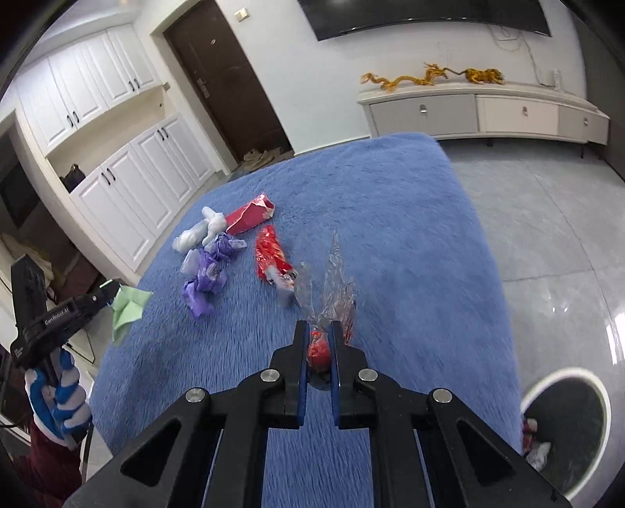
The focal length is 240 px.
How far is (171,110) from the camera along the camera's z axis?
1819mm

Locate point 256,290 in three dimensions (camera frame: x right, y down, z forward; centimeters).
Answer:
(-6.6, 2.6, 25.3)

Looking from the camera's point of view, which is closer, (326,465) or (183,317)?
(326,465)

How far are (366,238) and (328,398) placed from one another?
155 mm

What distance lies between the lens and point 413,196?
0.256 m

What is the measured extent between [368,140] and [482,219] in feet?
2.147

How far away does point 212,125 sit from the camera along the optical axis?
83.71 inches

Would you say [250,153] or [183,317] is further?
[250,153]

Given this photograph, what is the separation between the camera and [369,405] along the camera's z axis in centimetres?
6.9

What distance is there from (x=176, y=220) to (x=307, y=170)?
6.715 ft

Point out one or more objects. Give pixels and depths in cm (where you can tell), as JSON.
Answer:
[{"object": "bin", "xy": [563, 426]}, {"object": "rug", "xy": [410, 242], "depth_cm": 21.4}, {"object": "dark door", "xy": [231, 86], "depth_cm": 177.8}, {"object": "clear plastic bag", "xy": [332, 289]}]

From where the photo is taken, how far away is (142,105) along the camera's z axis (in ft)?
5.135

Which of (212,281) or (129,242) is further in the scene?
(129,242)

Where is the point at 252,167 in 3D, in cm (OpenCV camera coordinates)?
(-60.9, -92.7, 207.7)

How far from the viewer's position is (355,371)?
84 millimetres

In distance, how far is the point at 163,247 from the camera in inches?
18.37

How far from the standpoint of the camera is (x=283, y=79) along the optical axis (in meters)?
1.214

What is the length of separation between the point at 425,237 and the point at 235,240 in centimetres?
23.6
